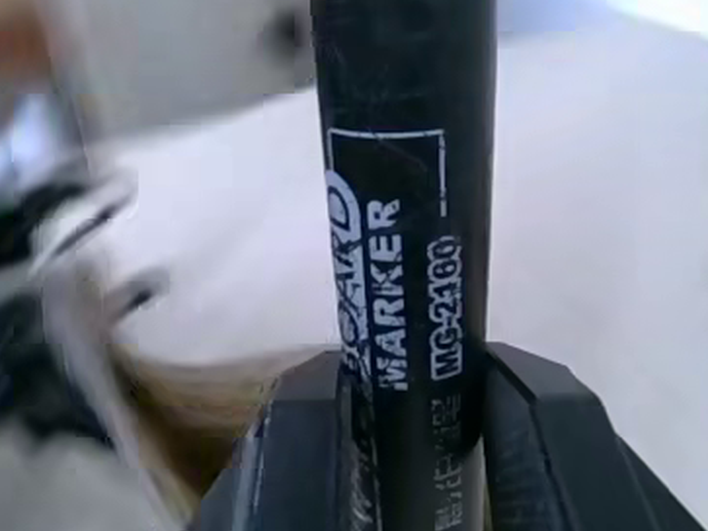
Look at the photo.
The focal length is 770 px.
<question>distance from camera to the surface at (510, 434)? Roughly is fine. Spell it out.</question>
<answer>Eight centimetres</answer>
<question>How far away from the viewer does the surface at (336, 190) sit? Roughly is fine. Spell it out.</question>
<answer>Eight centimetres</answer>
<question>Camera distance of the surface at (383, 323)? Roughly is fine. Spell it out.</question>
<answer>Eight centimetres</answer>
<question>Give me the direct distance from the surface at (277, 481) to the surface at (336, 190). Roughly is fine. Spell it out.</question>
<answer>Three centimetres</answer>
<question>Determine whether the surface at (393, 100) is located at a distance greater than 5.3 centimetres from the camera. Yes or no?</question>
<answer>Yes</answer>
<question>Find the distance between the surface at (277, 481) and the camera. Roughly is fine. Spell it out.</question>
<answer>Seven centimetres</answer>
<question>i need the depth for the surface at (527, 489)
Roughly is fine. Spell it out.</question>
<answer>Seven centimetres</answer>
